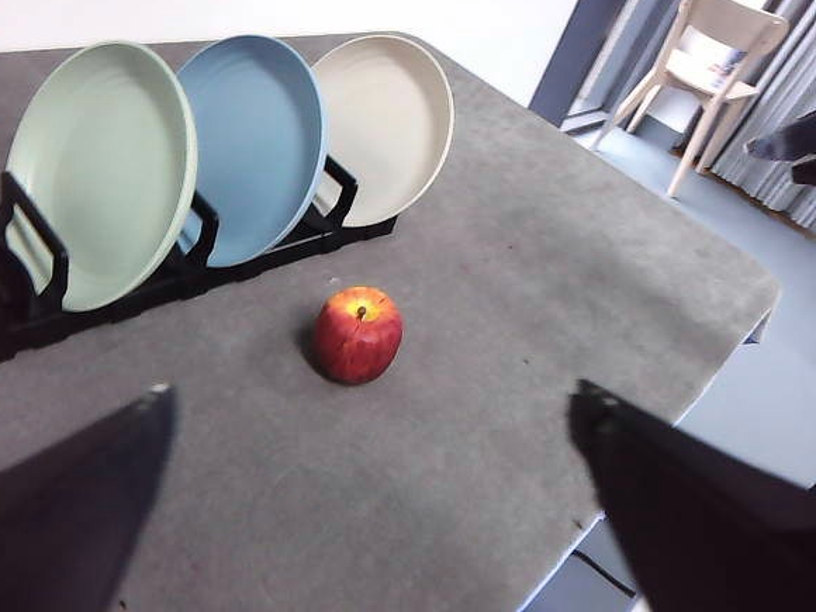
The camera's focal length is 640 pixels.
[INFO] the red apple - width: 70mm
[INFO] the rack camera depth: 460mm
